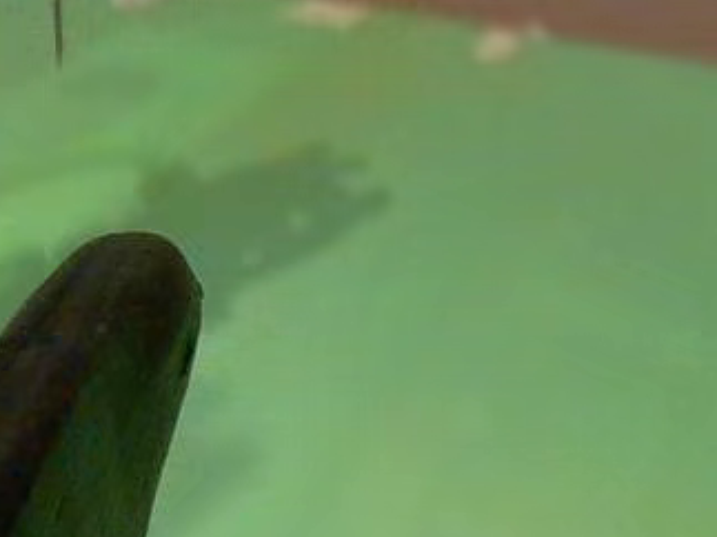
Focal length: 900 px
**Question:** Which one's nearer, the spot at pixel [567, 484] or the spot at pixel [620, 214]?
**Answer:** The spot at pixel [567, 484].

**Question:** Say whether the spot at pixel [27, 198] is located less than 8 inches from the camera that shot this.
**Answer:** No.

**Question:** Does the camera see the spot at pixel [269, 447] at a greater distance than the spot at pixel [98, 482]?
**Answer:** Yes.

**Question:** How far does the spot at pixel [507, 305] lie from the point of view of this shot?
**Answer:** 12 inches.

**Question:** How far back from the lens is the spot at pixel [538, 331]?
**Answer:** 11 inches.

**Question:** Tell me the distance between the spot at pixel [620, 214] and the spot at pixel [269, 447].
**Answer:** 6 inches.

**Question:** Estimate the distance that separates the spot at pixel [98, 482] and the spot at pixel [27, 198].
**Answer:** 12 inches.

